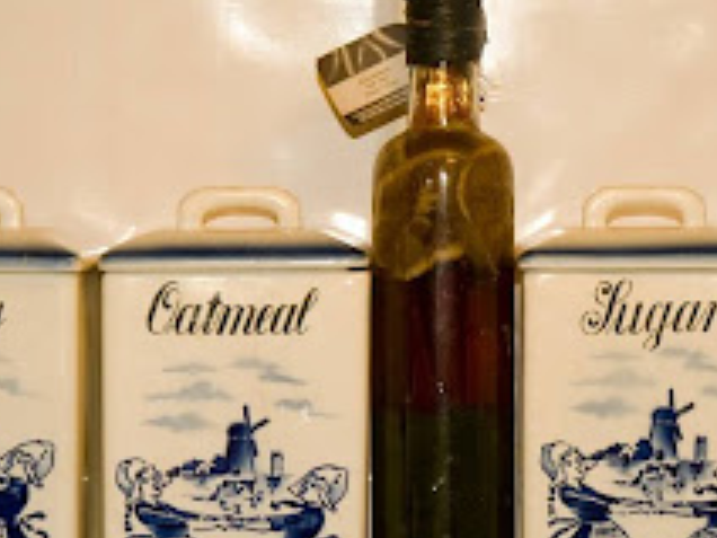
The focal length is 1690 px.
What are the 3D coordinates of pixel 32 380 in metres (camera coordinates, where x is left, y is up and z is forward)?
(0.13, -0.05, 0.70)

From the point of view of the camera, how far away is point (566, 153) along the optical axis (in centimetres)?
86

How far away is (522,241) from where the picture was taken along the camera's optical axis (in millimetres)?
864

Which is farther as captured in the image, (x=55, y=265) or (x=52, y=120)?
(x=52, y=120)

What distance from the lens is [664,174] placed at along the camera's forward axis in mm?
862

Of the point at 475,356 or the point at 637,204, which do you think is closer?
the point at 475,356

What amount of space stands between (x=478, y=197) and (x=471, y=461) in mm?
111

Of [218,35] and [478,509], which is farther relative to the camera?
[218,35]

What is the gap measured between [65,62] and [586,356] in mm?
342

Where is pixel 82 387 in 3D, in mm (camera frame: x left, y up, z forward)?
(115, -49, 717)

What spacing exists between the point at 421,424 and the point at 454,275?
0.21ft

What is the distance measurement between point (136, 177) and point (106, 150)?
0.02 metres

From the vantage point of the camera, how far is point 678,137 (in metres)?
0.86

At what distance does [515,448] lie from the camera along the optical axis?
713mm

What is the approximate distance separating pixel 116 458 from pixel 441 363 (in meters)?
0.14

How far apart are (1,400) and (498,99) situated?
308 mm

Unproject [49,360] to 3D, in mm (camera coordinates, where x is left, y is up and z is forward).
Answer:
(126, -37, 700)

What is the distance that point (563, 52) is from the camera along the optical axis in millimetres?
863

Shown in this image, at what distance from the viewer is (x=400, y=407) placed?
2.36ft

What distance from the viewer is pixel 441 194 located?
2.35 feet

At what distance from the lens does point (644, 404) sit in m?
0.69
